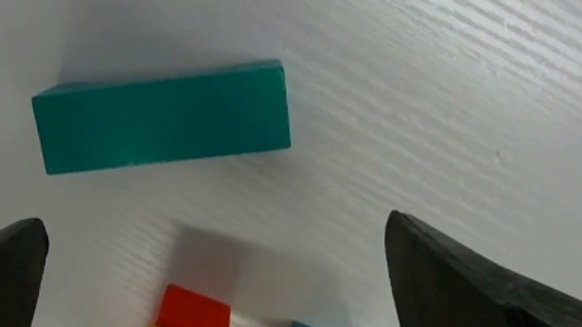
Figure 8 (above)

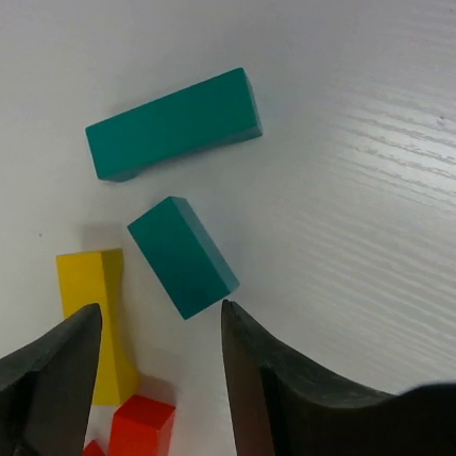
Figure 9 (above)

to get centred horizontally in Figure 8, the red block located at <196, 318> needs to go right.
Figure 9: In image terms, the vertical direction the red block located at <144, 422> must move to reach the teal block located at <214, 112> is up.
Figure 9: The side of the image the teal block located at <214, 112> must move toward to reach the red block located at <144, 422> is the left.
